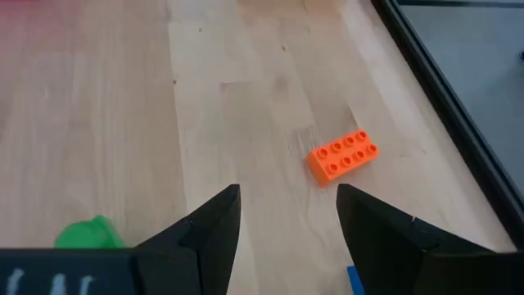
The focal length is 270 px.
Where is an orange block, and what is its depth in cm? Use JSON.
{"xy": [333, 159], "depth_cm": 23.9}
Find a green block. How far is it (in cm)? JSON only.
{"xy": [92, 233], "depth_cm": 16.8}
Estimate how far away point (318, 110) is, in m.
0.28
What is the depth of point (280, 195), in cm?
23.4
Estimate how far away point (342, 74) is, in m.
0.32
